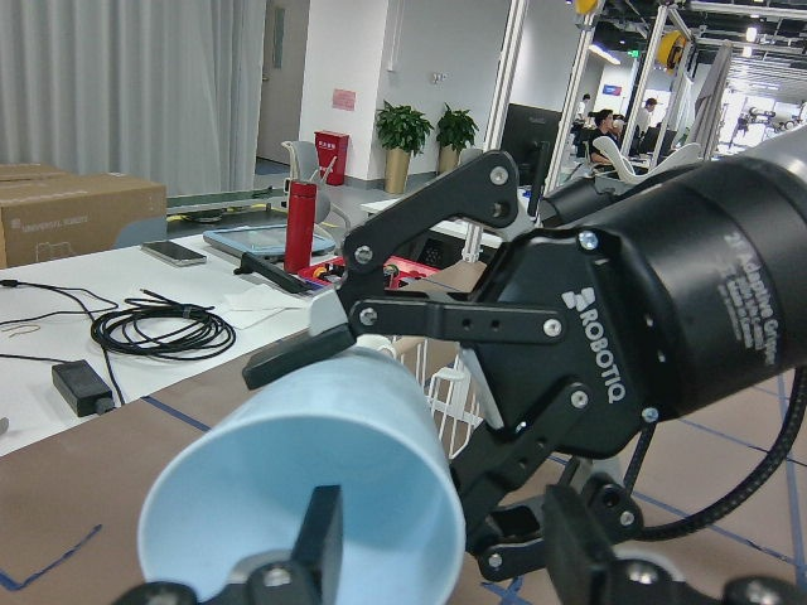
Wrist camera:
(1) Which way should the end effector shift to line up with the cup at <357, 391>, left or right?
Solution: left
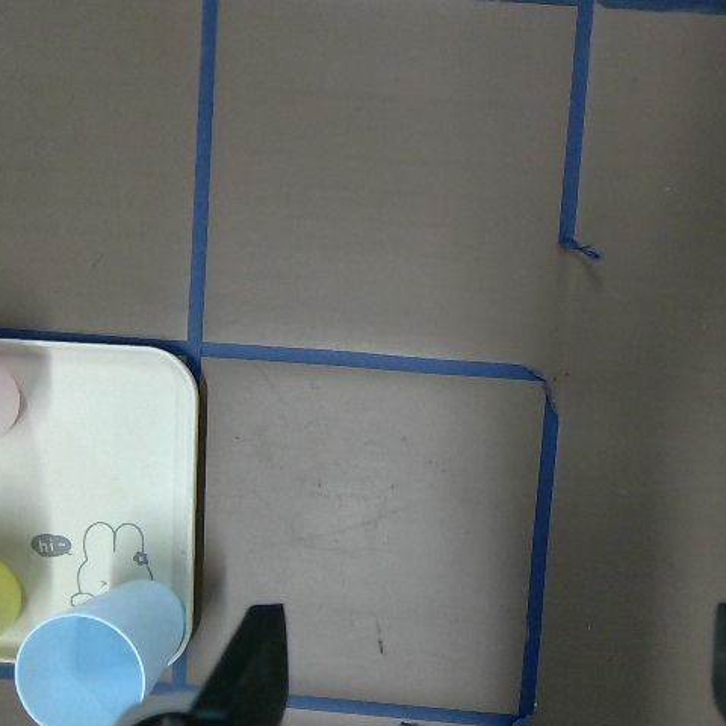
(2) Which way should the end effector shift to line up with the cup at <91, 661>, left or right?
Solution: left
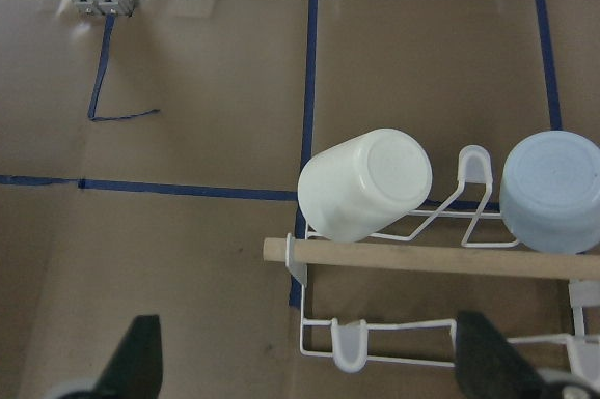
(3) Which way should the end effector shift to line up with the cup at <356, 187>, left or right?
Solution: right
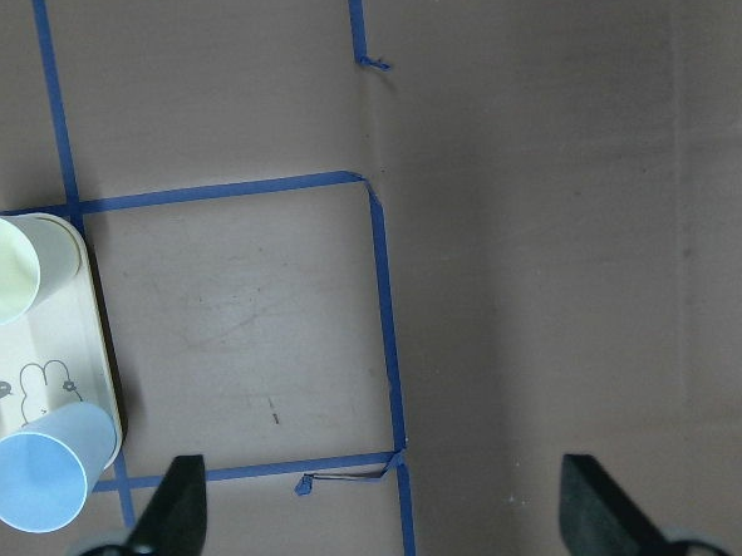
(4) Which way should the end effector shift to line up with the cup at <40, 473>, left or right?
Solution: left
